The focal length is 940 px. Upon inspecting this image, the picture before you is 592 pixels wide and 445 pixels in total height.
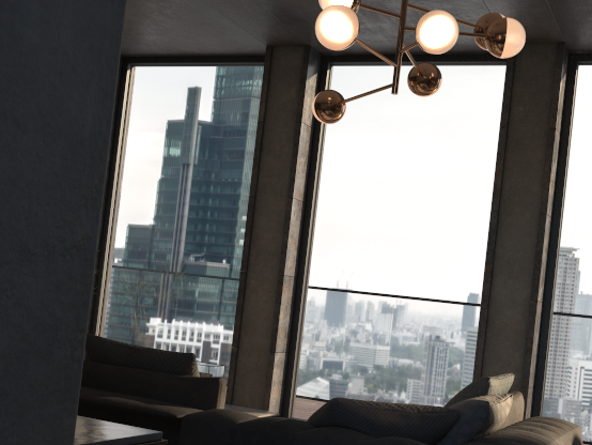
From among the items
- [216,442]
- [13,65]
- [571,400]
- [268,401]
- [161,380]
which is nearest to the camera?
[13,65]

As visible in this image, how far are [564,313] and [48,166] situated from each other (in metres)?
6.39

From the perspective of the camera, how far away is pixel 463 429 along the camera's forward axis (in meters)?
3.35

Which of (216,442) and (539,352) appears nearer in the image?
(216,442)

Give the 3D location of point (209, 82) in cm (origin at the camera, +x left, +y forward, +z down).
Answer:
(74, 810, -119)

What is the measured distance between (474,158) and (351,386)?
1.97 metres

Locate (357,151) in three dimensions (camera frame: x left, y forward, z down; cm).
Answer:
(-48, 750, -56)

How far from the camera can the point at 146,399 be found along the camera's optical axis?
3.43m

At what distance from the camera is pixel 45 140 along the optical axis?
2.43 ft

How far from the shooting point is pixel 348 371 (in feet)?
24.0

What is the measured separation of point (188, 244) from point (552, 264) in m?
3.00

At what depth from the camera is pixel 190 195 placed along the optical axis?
804 cm

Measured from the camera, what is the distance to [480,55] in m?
7.18

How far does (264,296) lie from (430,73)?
107 inches

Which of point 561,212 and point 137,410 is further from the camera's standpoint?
point 561,212

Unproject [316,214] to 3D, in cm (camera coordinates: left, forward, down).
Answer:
(-16, 757, -6)

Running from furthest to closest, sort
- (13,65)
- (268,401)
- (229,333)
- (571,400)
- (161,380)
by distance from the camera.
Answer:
(229,333), (268,401), (571,400), (161,380), (13,65)

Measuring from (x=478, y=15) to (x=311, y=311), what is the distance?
2598mm

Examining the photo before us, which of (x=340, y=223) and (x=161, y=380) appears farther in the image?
(x=340, y=223)

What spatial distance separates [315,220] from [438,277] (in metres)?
1.10

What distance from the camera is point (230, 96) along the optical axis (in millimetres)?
8014

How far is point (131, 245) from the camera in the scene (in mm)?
8209

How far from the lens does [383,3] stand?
6284mm
